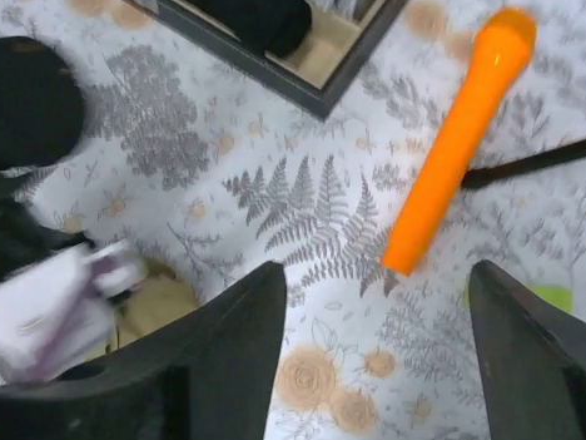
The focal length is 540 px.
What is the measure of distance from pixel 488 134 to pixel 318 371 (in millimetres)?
234

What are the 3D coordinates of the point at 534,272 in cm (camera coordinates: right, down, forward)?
(19.1, 4.2, 40.8)

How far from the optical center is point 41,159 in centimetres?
25.1

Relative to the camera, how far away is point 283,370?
0.407 m

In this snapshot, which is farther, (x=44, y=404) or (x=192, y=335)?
(x=192, y=335)

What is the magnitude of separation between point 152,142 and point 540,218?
319 millimetres

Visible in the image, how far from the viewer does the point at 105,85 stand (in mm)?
467

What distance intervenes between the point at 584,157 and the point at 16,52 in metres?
0.288

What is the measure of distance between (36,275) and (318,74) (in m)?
0.271

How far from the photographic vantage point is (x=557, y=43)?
1.461ft

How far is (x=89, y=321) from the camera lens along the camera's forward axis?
10.27 inches

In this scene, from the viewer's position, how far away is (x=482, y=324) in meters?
0.118

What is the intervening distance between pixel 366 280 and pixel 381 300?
0.75 inches

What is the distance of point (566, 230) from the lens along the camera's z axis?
0.413m

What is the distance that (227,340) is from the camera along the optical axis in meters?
0.095

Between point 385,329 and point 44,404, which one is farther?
point 385,329

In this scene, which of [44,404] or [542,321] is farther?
[542,321]

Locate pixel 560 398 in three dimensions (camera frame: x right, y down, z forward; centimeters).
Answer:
(3.4, 2.3, 6.6)

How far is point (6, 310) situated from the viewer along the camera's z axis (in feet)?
0.831

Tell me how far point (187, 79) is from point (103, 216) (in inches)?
5.05

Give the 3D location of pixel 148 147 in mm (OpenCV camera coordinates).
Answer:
(-112, -58, 452)

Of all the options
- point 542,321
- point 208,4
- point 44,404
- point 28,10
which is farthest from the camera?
point 28,10

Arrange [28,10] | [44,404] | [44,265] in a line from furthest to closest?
[28,10] > [44,265] > [44,404]
